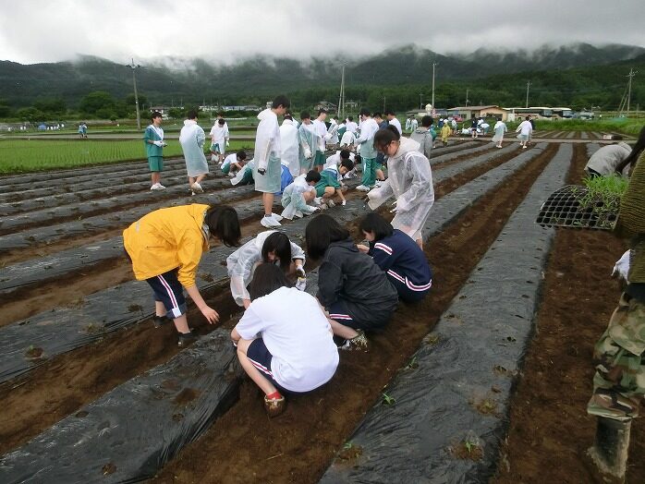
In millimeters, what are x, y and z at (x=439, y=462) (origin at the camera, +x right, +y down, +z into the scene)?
(553, 1043, 2074)

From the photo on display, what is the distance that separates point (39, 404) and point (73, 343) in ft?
1.89

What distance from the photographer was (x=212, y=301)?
410cm

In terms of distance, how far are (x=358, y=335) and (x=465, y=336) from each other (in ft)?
2.53

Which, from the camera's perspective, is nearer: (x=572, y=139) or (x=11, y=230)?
(x=11, y=230)

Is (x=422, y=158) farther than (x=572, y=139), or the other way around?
(x=572, y=139)

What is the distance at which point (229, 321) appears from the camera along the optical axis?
3.54 m

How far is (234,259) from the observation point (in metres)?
3.28

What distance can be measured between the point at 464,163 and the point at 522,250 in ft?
28.2

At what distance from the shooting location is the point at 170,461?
227 centimetres

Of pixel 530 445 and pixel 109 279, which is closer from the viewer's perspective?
pixel 530 445

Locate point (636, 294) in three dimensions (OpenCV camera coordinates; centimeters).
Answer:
(130, 22, 182)

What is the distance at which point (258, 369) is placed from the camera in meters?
2.56

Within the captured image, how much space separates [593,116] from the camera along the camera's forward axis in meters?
55.1

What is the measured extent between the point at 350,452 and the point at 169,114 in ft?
202

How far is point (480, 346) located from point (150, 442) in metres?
2.14

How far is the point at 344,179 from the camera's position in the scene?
1048 cm

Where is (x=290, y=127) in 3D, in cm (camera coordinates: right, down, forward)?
(-57, -205, 782)

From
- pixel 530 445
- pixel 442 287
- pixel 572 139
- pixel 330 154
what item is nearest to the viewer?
pixel 530 445

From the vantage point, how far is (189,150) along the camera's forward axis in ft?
27.8

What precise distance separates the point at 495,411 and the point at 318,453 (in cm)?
100

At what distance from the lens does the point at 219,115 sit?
13.2m

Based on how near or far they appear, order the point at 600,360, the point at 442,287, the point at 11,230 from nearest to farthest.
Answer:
1. the point at 600,360
2. the point at 442,287
3. the point at 11,230
